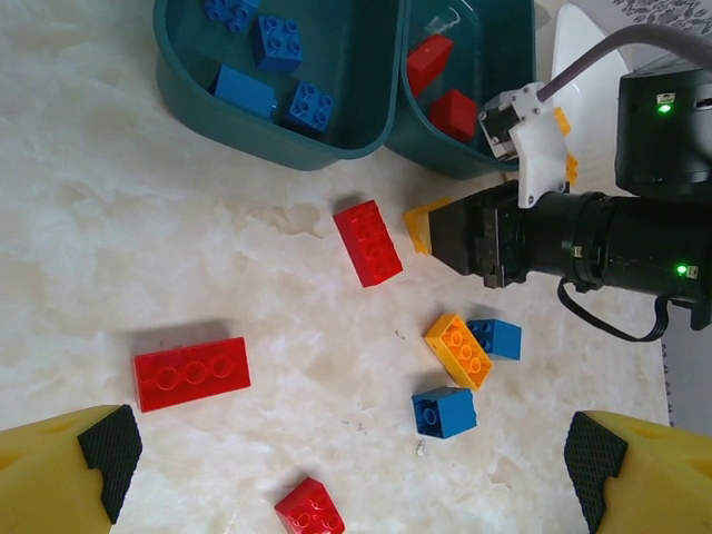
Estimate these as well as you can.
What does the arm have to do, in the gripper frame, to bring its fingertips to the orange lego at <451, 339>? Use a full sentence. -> Shift 3.3 inches to the right, 5.7 inches down and 9.5 inches forward.
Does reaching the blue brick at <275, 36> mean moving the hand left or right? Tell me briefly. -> Left.
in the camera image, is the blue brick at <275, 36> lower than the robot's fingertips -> No.
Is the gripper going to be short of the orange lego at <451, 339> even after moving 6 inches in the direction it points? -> yes
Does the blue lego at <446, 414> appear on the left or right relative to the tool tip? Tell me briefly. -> The blue lego at <446, 414>? right.
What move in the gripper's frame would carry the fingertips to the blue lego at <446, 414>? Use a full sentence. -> Move 3.0 inches to the right, 7.2 inches down and 7.6 inches forward.
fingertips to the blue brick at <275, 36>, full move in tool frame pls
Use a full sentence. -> Move the gripper 2.3 inches to the left, 3.4 inches up and 11.7 inches forward.
